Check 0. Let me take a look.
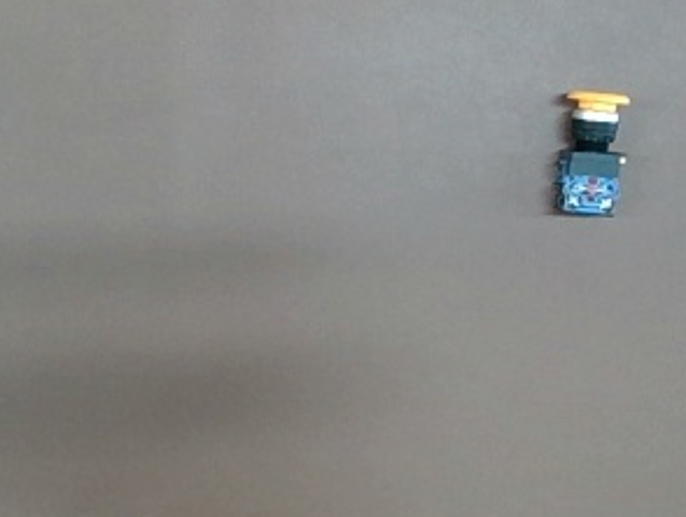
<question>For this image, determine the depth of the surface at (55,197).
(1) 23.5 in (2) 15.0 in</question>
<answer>(1)</answer>
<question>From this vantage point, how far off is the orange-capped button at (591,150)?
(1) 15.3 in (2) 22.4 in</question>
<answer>(2)</answer>
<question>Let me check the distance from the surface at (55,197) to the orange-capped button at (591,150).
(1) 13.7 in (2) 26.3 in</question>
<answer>(1)</answer>
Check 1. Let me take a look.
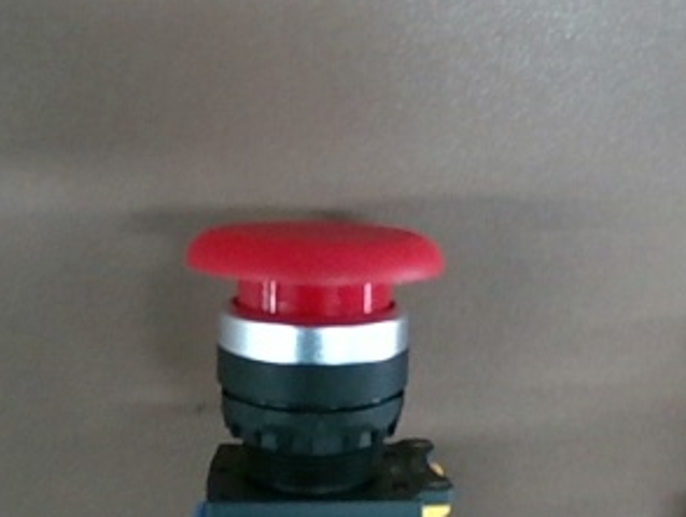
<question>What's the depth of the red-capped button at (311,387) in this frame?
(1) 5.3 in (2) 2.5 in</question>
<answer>(1)</answer>
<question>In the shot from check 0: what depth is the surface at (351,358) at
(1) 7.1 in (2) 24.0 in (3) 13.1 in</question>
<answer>(2)</answer>
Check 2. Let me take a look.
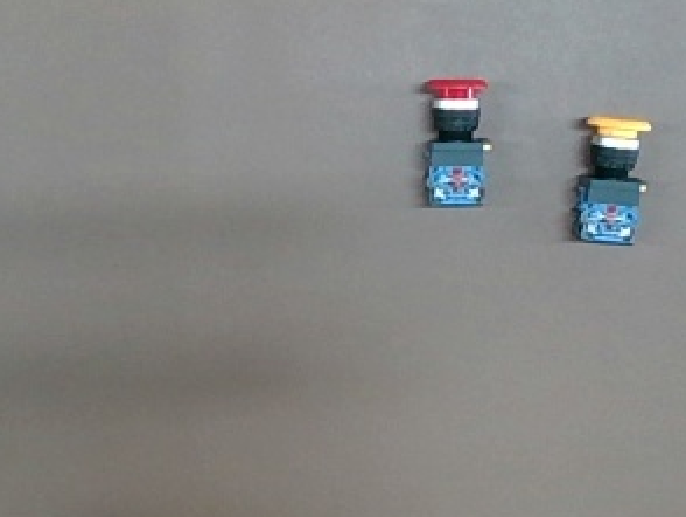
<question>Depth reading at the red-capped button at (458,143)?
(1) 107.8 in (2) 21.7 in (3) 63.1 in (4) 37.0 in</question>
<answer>(2)</answer>
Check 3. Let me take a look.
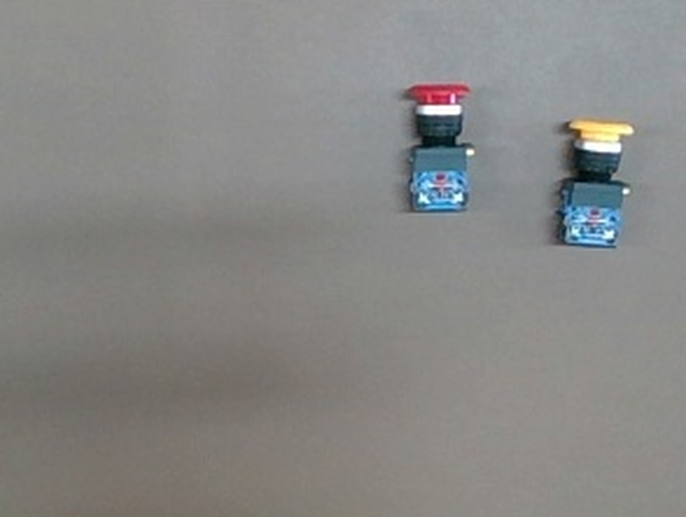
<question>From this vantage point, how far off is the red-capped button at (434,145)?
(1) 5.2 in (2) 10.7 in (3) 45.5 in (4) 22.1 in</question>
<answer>(4)</answer>
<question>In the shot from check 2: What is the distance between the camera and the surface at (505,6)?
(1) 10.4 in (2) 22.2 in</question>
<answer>(2)</answer>
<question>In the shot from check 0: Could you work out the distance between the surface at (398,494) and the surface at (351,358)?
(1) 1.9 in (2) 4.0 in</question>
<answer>(2)</answer>
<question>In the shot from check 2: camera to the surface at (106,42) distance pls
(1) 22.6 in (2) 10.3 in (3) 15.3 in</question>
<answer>(1)</answer>
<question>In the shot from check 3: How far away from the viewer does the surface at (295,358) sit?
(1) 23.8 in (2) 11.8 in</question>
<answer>(1)</answer>
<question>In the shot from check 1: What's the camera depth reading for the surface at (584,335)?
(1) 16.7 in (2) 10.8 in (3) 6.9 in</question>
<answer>(3)</answer>
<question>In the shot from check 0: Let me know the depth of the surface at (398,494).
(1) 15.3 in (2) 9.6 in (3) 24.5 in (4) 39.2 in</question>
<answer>(3)</answer>
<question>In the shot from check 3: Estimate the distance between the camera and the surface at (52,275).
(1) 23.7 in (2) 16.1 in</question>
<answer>(1)</answer>
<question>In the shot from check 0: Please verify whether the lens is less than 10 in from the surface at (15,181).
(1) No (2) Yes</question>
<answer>(1)</answer>
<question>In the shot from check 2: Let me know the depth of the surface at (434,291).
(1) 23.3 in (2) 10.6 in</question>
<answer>(1)</answer>
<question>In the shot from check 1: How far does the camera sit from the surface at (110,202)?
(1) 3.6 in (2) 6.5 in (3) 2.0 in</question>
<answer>(2)</answer>
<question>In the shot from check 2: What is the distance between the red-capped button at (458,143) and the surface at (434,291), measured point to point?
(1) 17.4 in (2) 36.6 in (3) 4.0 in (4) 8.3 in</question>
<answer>(3)</answer>
